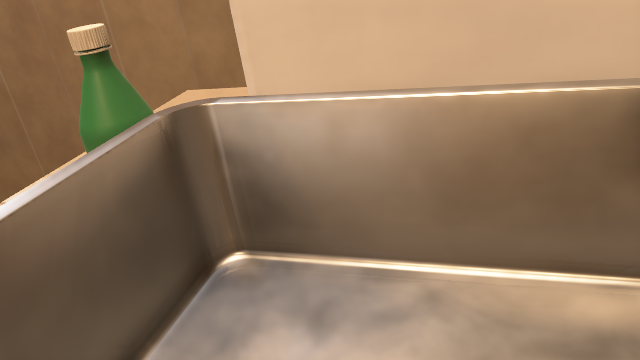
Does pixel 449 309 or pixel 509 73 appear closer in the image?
pixel 449 309

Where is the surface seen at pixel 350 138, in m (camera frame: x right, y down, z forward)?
(0.020, -0.027, 0.324)

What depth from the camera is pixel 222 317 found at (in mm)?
336

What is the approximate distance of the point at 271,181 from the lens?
358 mm

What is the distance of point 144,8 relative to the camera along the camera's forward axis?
172.2 cm

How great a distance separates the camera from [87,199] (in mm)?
271

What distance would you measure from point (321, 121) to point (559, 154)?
0.466 ft

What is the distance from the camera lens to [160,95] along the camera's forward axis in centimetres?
186.9

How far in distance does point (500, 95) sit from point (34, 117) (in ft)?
7.38

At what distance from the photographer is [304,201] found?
358 mm

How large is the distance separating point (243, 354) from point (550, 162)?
213 mm

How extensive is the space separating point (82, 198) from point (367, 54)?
0.26m

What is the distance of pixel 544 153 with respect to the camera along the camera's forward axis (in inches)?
11.44

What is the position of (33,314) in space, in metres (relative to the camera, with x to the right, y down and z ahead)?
(-0.136, 0.064, 0.240)

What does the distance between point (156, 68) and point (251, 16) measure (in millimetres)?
1496

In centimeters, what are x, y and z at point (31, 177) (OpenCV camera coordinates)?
(-130.6, -1.1, 229.2)

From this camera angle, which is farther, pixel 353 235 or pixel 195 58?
pixel 195 58

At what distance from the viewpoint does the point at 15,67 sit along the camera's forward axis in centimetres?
201.7

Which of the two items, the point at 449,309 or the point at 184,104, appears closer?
the point at 449,309

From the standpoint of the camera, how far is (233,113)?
0.34 meters

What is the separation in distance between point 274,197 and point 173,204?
2.75 inches

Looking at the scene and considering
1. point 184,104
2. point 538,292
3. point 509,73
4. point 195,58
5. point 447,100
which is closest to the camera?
point 447,100

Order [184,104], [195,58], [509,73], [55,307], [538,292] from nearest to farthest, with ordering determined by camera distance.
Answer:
[55,307]
[538,292]
[184,104]
[509,73]
[195,58]
